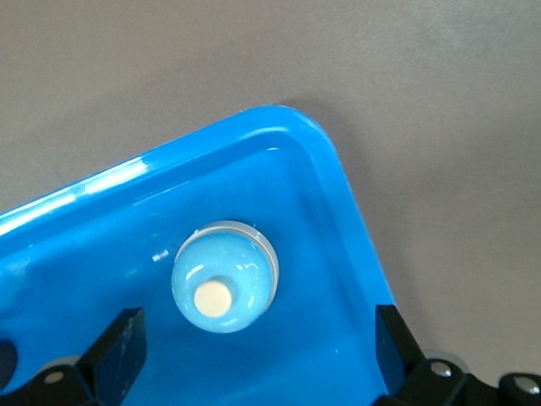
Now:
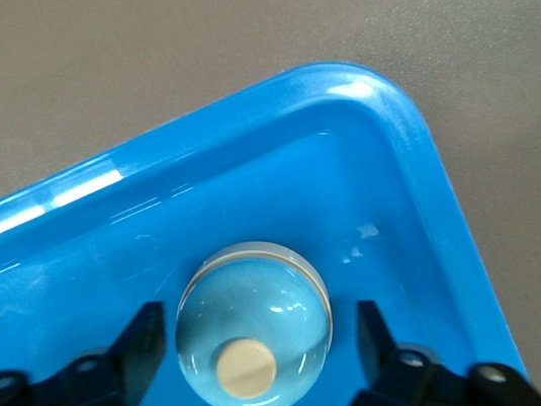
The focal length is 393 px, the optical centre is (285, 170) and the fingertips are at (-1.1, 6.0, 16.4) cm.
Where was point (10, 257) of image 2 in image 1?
[60, 226]
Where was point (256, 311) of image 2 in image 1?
[223, 266]
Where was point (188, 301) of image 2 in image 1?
[181, 257]
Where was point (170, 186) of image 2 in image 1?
[171, 181]
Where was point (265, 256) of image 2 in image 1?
[233, 231]
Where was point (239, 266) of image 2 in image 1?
[215, 236]
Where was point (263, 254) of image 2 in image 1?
[232, 229]
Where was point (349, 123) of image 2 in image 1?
[289, 143]
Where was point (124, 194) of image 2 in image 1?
[139, 187]
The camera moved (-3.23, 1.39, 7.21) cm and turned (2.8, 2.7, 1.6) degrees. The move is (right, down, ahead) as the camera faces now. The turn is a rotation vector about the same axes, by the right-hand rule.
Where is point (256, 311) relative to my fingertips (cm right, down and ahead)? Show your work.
Match in image 1: (223, 266)
Lens distortion: small
Without the rotation = (223, 266) rotated by (-2.8, -2.7, -1.6) degrees = (206, 290)
Parallax in x = 206 - 256 = -50 px
Pixels from centre = 206 - 285 = -79 px
Depth = (focal length * move right - pixels from centre * move ahead) / parallax = (393 * (-3.23) - (-79) * 7.21) / (-50) = (-1269.39 - (-569.59)) / (-50) = -699.8 / (-50) = 14.0 cm
Right of the camera = (x - centre x) * depth / focal length = (256 - 285) * 14.0 / 393 = -1.0 cm
Down from the camera = (y - centre y) * depth / focal length = (311 - 170) * 14.0 / 393 = 5.0 cm
Offset = (right, down, depth) - fingertips = (-1.0, 5.0, 14.0) - (-1.1, 6.0, 16.4) = (0.1, -1.0, -2.4) cm
Would closing now pinch that exact spot? maybe
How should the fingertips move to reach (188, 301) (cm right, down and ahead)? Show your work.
Match in image 1: (181, 257)
Lens distortion: small
Without the rotation = (181, 257) rotated by (-2.8, -2.7, -1.6) degrees = (162, 282)
Parallax in x = 162 - 188 = -26 px
Pixels from centre = 162 - 285 = -123 px
Depth = (focal length * move right - pixels from centre * move ahead) / parallax = (393 * (-3.23) - (-123) * 7.21) / (-26) = (-1269.39 - (-886.83)) / (-26) = -382.56 / (-26) = 14.7 cm
Right of the camera = (x - centre x) * depth / focal length = (188 - 285) * 14.7 / 393 = -3.6 cm
Down from the camera = (y - centre y) * depth / focal length = (301 - 170) * 14.7 / 393 = 4.9 cm
Offset = (right, down, depth) - fingertips = (-3.6, 4.9, 14.7) - (-1.1, 6.0, 16.4) = (-2.5, -1.1, -1.7) cm
Would closing now pinch that exact spot? maybe
